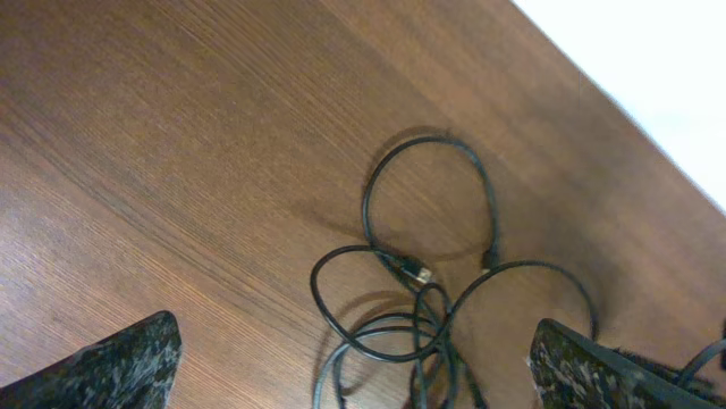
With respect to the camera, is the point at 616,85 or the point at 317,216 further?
the point at 616,85

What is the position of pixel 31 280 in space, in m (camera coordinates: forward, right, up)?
(0.301, -0.275, -0.062)

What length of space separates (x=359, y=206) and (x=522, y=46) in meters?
0.255

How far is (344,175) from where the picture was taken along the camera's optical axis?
0.359 meters

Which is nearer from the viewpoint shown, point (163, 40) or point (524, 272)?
point (163, 40)

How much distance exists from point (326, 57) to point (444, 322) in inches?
11.41

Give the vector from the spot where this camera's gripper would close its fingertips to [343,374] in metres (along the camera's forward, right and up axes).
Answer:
(0.261, -0.019, -0.130)

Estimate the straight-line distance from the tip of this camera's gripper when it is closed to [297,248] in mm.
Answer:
260

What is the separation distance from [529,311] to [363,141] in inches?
10.15

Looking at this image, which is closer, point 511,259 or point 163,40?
point 163,40

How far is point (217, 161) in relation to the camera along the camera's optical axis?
333 mm

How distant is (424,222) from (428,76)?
0.149m

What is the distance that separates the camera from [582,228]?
16.43 inches

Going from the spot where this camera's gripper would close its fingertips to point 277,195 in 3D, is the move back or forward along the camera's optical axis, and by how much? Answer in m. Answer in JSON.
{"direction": "forward", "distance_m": 0.250}

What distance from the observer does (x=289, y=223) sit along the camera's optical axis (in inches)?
13.66

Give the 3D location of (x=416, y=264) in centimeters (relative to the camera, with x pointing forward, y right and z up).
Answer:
(37.3, 5.4, -6.0)

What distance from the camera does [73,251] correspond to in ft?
1.010

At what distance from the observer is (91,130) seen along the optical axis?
12.27 inches

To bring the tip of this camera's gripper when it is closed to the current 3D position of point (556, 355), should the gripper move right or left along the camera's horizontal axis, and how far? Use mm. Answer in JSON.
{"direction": "right", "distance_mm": 47}

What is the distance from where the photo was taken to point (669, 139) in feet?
1.384

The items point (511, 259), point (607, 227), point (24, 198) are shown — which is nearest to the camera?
point (24, 198)

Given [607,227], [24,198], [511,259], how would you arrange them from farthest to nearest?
[607,227] → [511,259] → [24,198]

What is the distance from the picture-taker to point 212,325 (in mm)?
331

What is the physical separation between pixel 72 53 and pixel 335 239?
0.907ft

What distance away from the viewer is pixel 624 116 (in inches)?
16.98

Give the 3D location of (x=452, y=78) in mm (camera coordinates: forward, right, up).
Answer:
(384, 92, 132)

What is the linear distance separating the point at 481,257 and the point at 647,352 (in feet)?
0.824
